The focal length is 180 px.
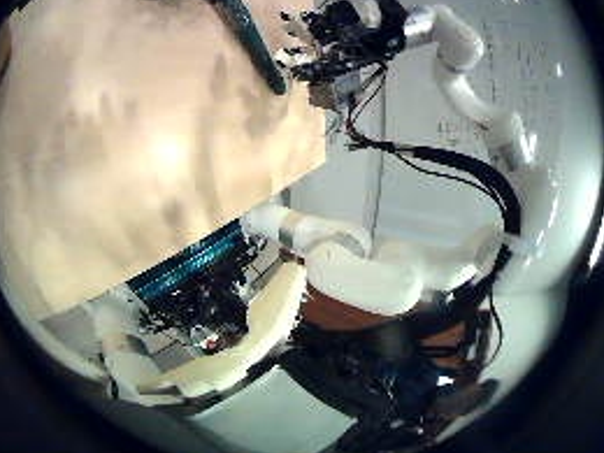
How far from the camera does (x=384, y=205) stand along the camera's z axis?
118.8cm

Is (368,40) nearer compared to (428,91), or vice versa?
(368,40)

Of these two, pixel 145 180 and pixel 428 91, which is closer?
pixel 145 180

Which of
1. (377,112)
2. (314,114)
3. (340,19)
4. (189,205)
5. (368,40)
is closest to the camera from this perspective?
(340,19)

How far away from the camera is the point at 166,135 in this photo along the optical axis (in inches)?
8.19

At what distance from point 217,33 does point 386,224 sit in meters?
1.383

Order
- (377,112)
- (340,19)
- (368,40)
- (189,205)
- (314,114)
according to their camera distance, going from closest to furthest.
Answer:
(340,19)
(368,40)
(189,205)
(314,114)
(377,112)

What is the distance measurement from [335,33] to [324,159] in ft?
1.756

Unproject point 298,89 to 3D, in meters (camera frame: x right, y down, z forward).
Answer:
(-0.006, -0.393, 0.407)

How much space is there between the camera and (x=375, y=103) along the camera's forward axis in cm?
80.3

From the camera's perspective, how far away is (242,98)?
0.287 meters

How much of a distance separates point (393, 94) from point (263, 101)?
81.4 centimetres

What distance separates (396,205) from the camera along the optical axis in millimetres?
1138

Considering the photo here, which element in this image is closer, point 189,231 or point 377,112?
point 189,231

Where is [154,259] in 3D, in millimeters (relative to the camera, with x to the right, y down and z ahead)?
(-266, 86, 277)

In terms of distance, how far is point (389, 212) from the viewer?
1197 mm

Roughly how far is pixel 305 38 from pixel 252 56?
154 mm

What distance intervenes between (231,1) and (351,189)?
1.248m

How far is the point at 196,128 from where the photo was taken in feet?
0.798

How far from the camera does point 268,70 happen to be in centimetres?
27.9

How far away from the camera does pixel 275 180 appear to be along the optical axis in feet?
1.551

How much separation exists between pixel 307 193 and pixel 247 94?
1223 millimetres

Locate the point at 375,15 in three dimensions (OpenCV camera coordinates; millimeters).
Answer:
(111, -261, 107)
